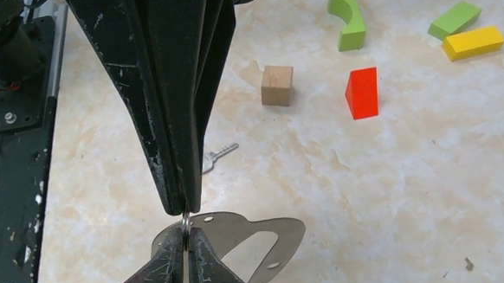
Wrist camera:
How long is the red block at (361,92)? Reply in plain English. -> Taking its longest dimension, the red block at (361,92) measures about 4.8 cm.
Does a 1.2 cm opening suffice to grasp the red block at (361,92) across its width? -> no
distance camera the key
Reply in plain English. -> The range from the camera to the key is 39.4 cm.
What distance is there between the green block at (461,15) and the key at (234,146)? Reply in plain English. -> In the real scene, the green block at (461,15) and the key at (234,146) are separated by 29.0 cm, point to point.
